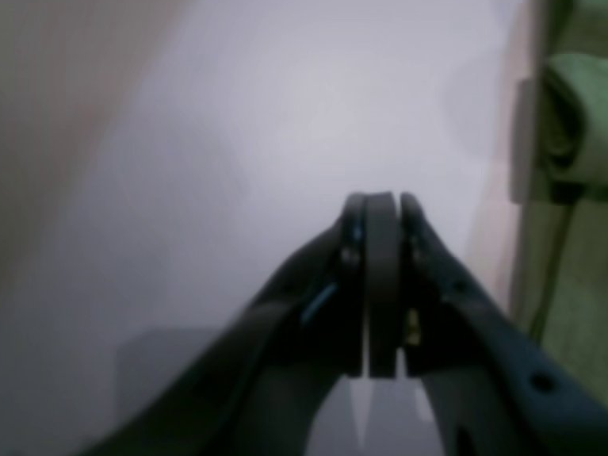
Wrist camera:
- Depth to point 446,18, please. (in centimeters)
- 16.6 cm.
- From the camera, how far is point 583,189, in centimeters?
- 14.3 cm.
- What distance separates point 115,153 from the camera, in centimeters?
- 19.3 cm.
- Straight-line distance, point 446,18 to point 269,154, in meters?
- 0.088 m.
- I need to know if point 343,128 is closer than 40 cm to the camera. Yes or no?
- Yes.
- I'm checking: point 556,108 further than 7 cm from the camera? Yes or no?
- Yes.
